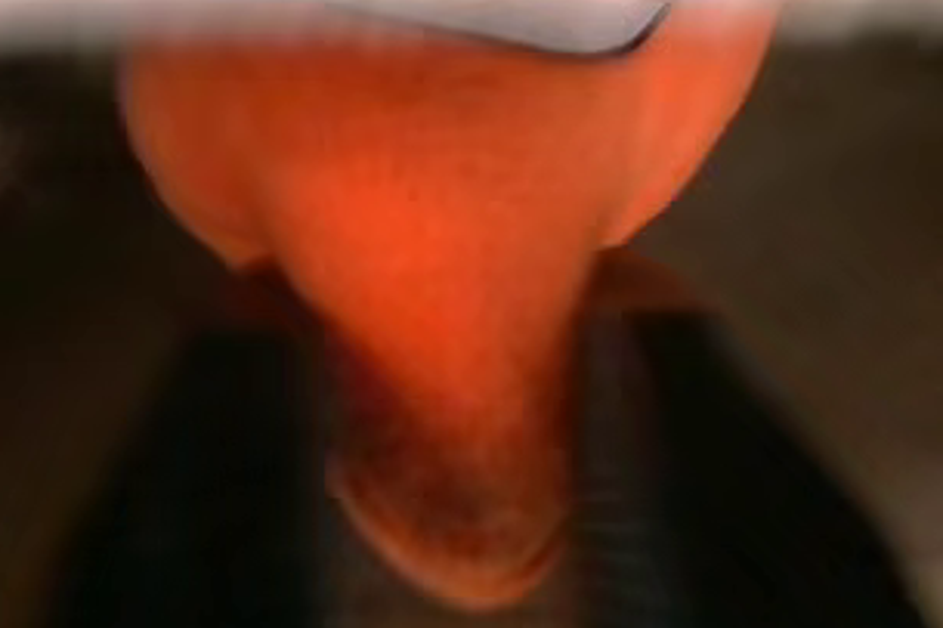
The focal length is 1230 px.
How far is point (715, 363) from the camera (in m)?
0.078
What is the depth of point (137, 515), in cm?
7.1
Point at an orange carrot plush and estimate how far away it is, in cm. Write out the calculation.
Pixel: (437, 190)
Edge pixels: (444, 41), (481, 603)
Size in pixels = √((481 − 444)² + (603 − 41)²) = 563 px
Physical size ≈ 4.0 cm
Depth = focal length × physical size / size in pixels = 1230 × 4.0 / 563 = 8.7 cm
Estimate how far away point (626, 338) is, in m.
0.080
